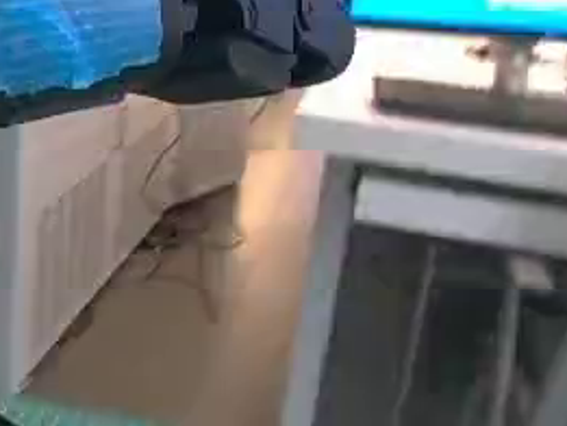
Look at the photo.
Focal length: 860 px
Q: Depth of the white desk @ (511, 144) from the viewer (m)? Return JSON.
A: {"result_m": 1.12}
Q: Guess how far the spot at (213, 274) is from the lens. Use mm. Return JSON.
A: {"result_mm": 2554}
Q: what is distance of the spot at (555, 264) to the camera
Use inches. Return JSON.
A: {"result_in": 47}
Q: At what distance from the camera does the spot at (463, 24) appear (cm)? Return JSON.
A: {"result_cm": 123}
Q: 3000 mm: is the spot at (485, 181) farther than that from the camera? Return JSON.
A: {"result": false}
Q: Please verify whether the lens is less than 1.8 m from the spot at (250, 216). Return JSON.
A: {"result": false}
